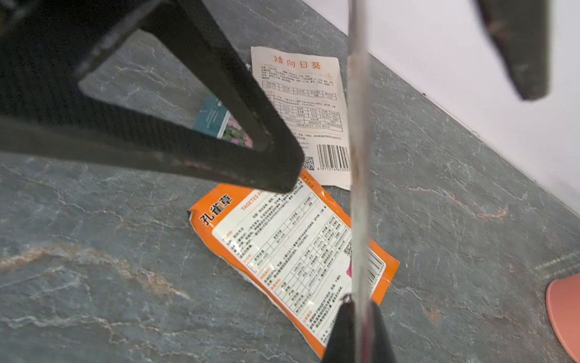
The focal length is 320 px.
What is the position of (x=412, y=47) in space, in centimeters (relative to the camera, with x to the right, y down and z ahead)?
(18.6, -18.9, 44.3)

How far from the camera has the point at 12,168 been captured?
0.267m

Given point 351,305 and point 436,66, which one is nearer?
point 351,305

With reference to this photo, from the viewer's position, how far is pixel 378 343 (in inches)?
2.89

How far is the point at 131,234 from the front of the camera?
0.269 meters

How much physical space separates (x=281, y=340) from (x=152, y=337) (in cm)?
8.7

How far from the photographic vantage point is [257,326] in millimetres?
262

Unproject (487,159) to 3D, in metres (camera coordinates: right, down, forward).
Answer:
(0.320, -0.032, 0.467)

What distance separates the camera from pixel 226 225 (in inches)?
11.04

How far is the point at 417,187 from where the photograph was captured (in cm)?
38.4

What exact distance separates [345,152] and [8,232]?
27.2 cm

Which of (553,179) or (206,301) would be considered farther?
(553,179)

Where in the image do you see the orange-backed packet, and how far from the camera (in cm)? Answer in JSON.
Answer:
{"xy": [295, 258], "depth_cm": 28.8}

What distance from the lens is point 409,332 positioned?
29.4 cm

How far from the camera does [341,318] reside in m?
0.090

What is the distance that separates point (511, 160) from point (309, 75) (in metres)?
0.367

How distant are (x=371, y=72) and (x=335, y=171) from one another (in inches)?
8.20

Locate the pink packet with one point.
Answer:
[356,110]
